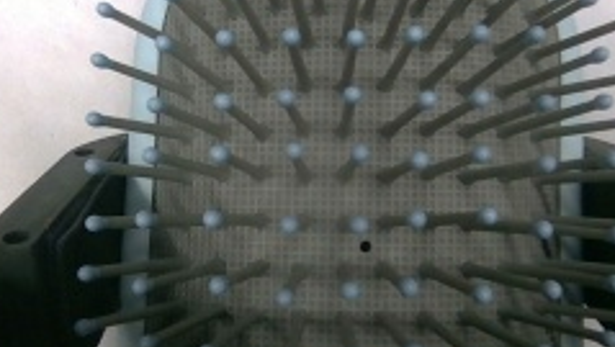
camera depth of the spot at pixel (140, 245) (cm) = 7.4
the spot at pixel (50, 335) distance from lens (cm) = 6.1
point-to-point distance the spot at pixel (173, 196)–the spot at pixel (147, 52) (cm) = 2.1
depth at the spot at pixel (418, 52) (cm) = 7.7
